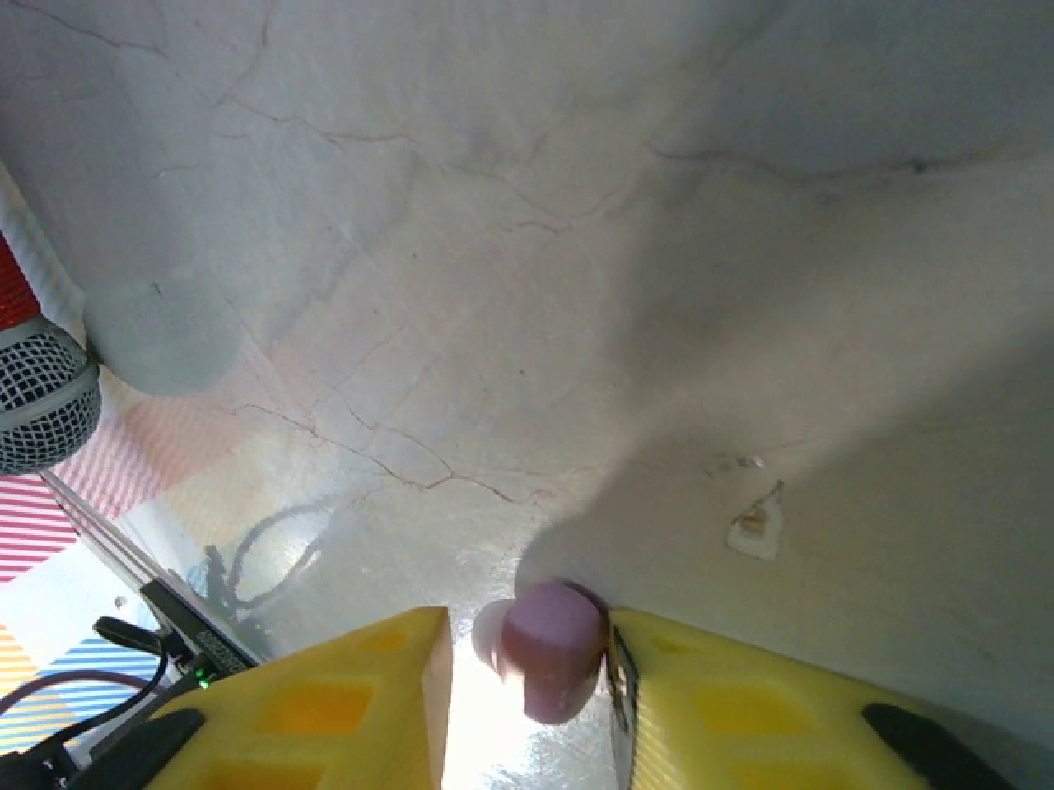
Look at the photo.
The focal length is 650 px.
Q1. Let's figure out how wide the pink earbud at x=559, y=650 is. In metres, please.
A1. About 0.014 metres across.

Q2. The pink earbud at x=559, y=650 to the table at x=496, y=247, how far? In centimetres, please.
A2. Straight line: 5.2 centimetres.

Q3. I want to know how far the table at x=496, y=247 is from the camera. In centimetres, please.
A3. 7.1 centimetres from the camera.

